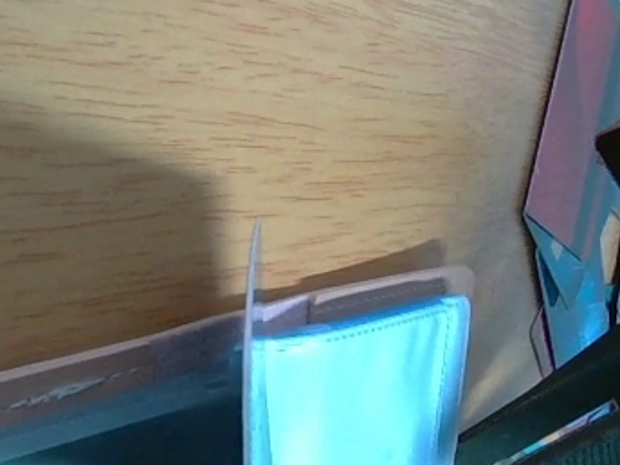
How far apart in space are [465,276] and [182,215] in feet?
0.351

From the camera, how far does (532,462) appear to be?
6.20 inches

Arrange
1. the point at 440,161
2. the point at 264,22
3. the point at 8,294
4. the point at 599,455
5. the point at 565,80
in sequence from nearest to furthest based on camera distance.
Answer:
the point at 8,294, the point at 264,22, the point at 599,455, the point at 440,161, the point at 565,80

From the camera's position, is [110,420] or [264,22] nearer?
[110,420]

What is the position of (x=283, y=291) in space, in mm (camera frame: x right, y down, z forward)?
(-5, 11, 135)

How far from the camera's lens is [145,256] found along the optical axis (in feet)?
0.351

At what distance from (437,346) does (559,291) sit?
10.3 cm

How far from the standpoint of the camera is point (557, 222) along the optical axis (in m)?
0.241

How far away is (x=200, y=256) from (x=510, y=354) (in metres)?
0.145

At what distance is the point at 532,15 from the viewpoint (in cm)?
21.5

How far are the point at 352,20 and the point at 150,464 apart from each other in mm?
93

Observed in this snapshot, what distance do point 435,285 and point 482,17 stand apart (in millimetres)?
71

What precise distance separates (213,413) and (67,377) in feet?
0.092

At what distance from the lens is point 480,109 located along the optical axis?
19.4 centimetres

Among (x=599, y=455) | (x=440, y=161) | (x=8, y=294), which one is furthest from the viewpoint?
(x=440, y=161)

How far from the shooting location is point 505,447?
193 mm

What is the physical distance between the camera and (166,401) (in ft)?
0.356

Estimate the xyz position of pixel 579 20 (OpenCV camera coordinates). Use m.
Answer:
(0.087, -0.069, 0.242)

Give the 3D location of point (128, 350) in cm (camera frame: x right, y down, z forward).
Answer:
(-2.8, 1.8, 10.5)

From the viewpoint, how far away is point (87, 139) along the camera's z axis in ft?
0.318

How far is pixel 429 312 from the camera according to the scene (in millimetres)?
159

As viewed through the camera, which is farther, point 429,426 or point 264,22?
point 429,426

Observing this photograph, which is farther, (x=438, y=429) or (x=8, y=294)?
(x=438, y=429)
